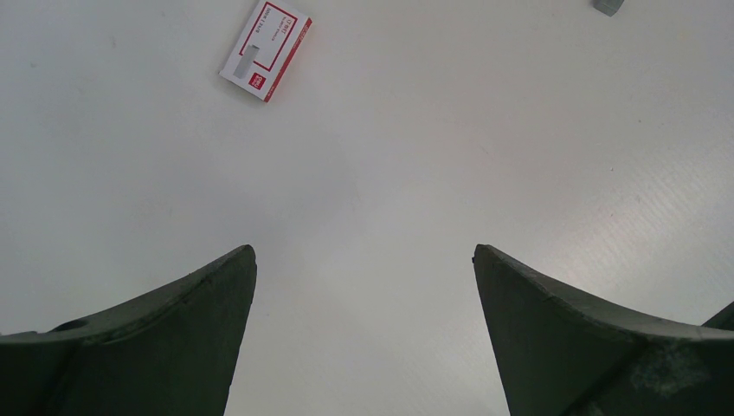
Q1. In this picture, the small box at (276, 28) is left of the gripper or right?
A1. left

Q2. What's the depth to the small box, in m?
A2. 0.267

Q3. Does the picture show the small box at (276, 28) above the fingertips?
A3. yes

